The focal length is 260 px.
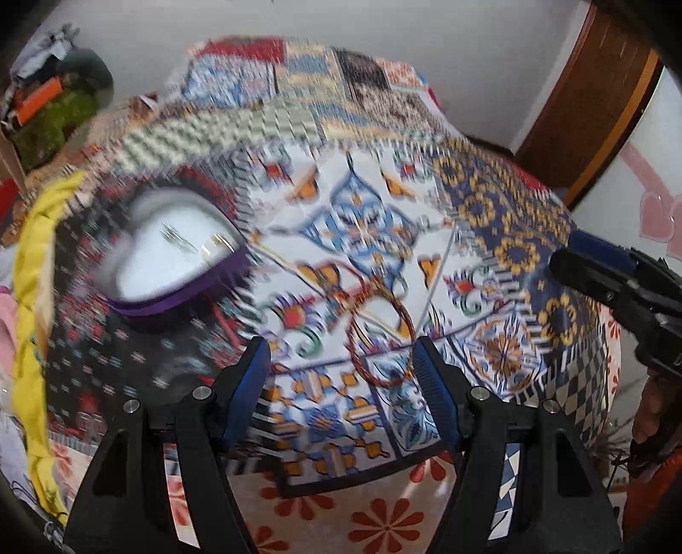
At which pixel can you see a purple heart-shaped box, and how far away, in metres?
(170,260), 0.139 metres

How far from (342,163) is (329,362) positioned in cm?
17.4

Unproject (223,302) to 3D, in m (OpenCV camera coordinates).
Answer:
(-0.076, 0.018, 0.155)

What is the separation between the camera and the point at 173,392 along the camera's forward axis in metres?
0.113

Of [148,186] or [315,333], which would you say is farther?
[148,186]

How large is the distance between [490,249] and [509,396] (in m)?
0.128

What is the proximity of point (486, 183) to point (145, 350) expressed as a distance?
347 millimetres

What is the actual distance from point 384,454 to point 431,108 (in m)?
0.767

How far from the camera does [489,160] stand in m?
0.275

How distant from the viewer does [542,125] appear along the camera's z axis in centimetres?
131.8

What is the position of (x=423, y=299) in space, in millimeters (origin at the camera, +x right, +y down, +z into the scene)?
(61, 19, 189)

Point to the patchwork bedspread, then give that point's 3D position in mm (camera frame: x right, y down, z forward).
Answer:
(511, 238), at (156, -33, 203)

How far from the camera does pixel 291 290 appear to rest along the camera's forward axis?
0.170 metres

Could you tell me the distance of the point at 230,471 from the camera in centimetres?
9.7

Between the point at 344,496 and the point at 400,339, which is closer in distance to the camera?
the point at 344,496

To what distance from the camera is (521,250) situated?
188mm

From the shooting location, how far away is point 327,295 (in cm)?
17.4

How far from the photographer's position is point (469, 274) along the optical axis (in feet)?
0.676

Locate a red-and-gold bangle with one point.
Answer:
(379, 336)

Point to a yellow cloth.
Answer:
(30, 272)

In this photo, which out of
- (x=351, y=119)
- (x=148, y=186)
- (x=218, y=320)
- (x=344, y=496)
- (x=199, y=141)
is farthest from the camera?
(x=351, y=119)
